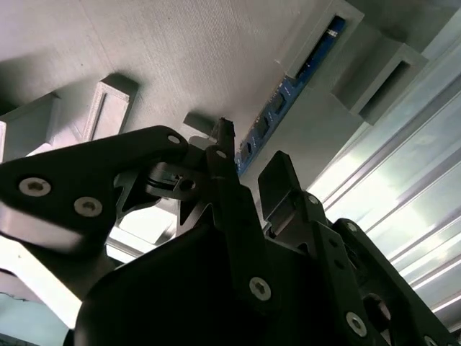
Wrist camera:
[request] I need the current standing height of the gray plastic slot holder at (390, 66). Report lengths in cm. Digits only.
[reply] 2.5
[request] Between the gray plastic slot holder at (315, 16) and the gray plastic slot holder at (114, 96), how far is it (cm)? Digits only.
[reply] 10.4
